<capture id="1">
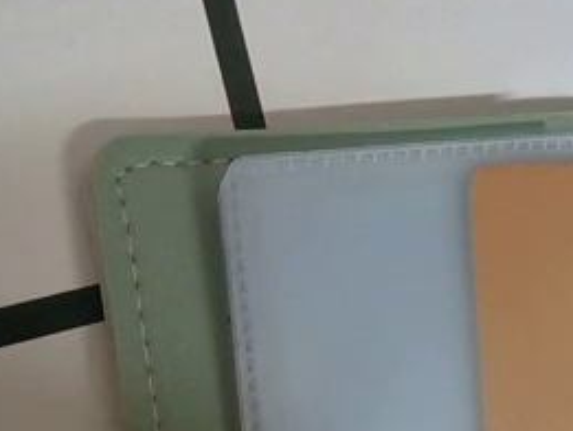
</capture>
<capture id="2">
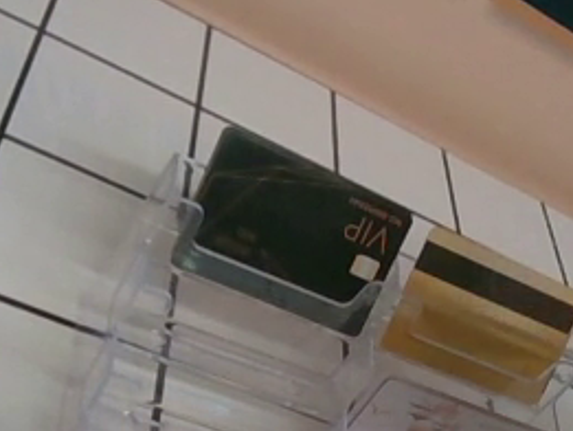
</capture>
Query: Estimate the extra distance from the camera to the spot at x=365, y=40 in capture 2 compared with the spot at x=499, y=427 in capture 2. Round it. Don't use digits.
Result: Thirty centimetres
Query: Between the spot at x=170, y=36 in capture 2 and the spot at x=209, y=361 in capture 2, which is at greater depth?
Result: The spot at x=170, y=36 in capture 2
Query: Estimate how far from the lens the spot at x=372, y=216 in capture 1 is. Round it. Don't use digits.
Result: Ten centimetres
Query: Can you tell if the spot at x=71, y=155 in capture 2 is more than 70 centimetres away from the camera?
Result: No
